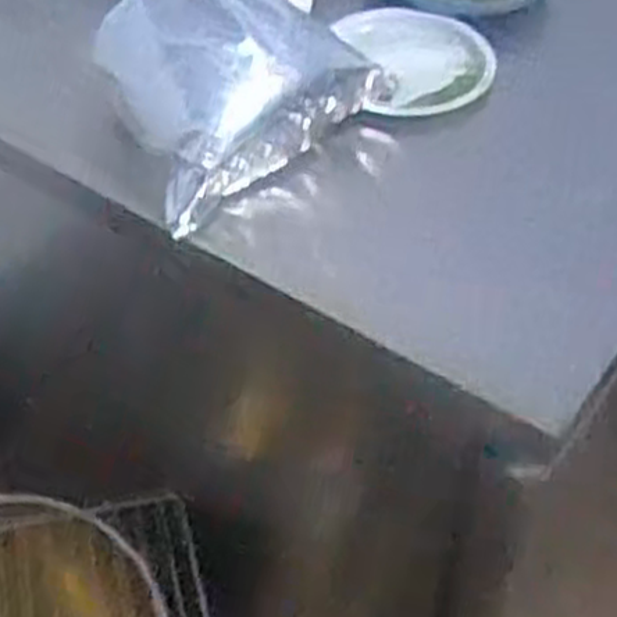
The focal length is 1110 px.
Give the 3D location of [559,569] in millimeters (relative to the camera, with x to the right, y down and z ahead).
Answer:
(325, 338, 1514)

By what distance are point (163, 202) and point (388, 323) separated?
32.4cm

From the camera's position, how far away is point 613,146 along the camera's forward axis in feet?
3.669

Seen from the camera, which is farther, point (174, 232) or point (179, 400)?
point (179, 400)

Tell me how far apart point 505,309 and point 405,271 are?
0.423ft

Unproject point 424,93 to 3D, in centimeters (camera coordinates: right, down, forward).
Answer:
(10.8, -20.0, 104.2)

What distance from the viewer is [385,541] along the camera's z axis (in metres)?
1.506

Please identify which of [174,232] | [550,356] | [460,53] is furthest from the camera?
[550,356]

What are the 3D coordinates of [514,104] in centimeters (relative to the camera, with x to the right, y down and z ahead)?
(19.4, -19.3, 106.3)

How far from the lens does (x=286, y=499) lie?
59.19 inches

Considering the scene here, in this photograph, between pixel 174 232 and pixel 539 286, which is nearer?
pixel 174 232

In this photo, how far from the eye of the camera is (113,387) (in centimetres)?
154.9

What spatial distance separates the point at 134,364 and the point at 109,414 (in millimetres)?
100

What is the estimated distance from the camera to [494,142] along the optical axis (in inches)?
42.56

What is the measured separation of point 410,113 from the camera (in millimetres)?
1029

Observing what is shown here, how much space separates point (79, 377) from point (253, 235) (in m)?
0.686

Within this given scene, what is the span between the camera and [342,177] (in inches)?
40.27

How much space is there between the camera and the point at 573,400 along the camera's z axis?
1.210 meters

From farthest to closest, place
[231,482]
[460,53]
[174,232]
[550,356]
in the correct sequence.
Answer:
[231,482]
[550,356]
[460,53]
[174,232]

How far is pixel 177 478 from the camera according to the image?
1.622 metres

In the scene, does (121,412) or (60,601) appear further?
(121,412)

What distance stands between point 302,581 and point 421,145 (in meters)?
0.743

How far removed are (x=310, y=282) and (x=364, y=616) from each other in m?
0.685
